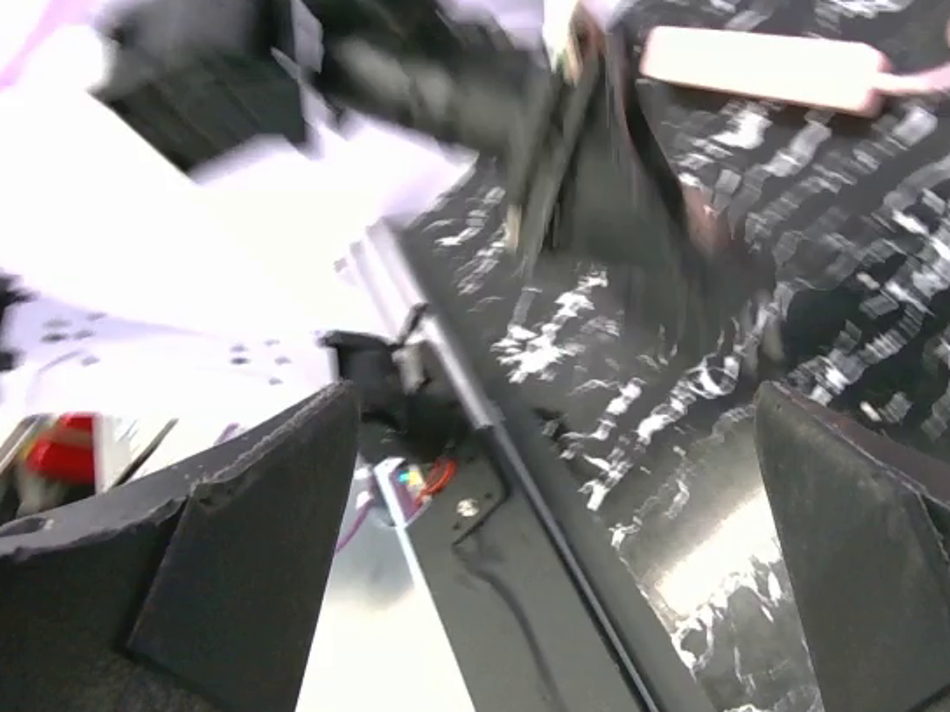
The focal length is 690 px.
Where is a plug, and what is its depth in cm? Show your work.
Location: (758, 67)
Endpoints: (758, 99), (769, 35)
Apparent size = sqrt((769 - 758)^2 + (99 - 35)^2) = 65 px
Actual size ≈ 5.1 cm
Depth = focal length * actual size / apparent size = 690 * 5.1 / 65 = 54.1 cm
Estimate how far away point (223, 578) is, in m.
0.09
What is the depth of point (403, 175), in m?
0.80
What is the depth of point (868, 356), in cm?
44.3
